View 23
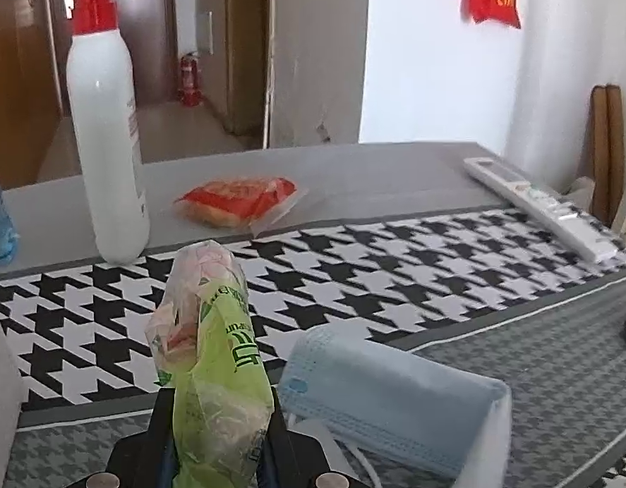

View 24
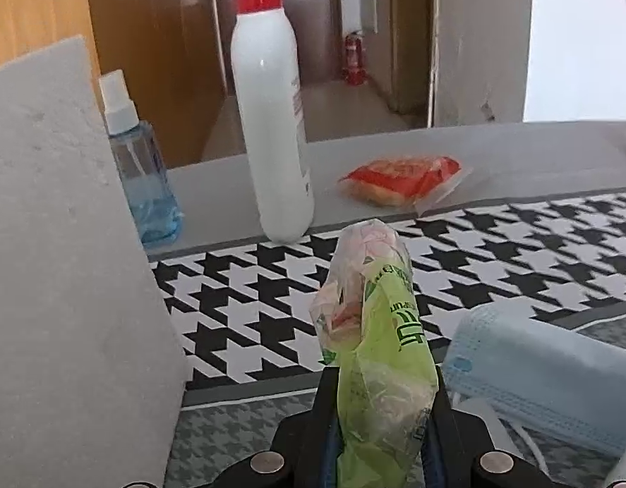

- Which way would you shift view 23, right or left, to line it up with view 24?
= right
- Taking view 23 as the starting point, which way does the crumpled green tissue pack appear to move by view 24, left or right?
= right
